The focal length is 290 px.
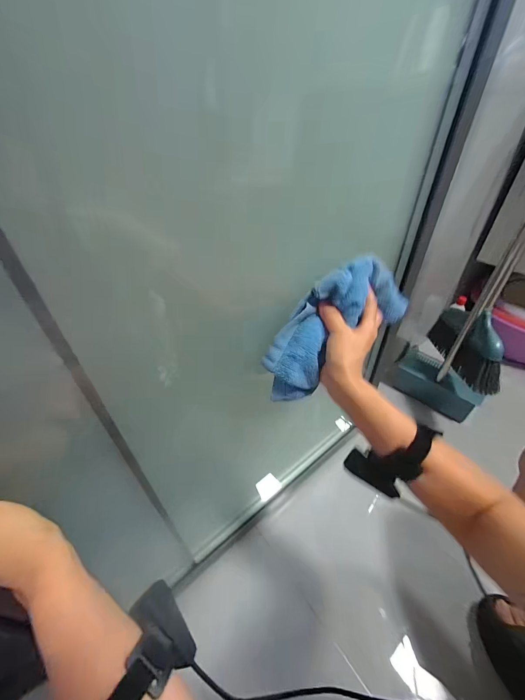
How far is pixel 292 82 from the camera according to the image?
0.487 metres

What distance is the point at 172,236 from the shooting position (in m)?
0.555

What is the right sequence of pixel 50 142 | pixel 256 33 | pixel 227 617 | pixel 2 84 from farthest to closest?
pixel 227 617
pixel 256 33
pixel 50 142
pixel 2 84

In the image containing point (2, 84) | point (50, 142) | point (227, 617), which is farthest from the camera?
point (227, 617)

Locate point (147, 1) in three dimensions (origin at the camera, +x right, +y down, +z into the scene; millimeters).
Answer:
(-161, -490, 401)

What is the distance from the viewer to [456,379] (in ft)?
2.864

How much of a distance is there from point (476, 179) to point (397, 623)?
1113 mm

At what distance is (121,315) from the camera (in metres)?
0.514

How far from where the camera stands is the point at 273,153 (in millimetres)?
544

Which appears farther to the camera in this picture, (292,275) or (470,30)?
(292,275)

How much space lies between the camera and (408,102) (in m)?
0.420

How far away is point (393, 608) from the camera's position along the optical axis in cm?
57.7

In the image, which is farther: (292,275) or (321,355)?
(292,275)

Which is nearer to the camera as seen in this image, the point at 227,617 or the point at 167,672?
the point at 167,672

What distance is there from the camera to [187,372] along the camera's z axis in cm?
60.3

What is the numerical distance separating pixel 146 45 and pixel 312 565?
38.43 inches

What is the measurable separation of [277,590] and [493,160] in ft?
3.916

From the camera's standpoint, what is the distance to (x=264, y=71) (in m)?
0.482

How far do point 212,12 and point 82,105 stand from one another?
247 millimetres

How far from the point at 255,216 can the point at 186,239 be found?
0.149 meters

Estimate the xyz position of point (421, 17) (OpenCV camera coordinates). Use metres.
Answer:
(0.207, -0.432, 0.371)

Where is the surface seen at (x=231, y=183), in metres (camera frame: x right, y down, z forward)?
(-0.060, -0.329, 0.562)

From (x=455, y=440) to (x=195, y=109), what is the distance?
109.1cm
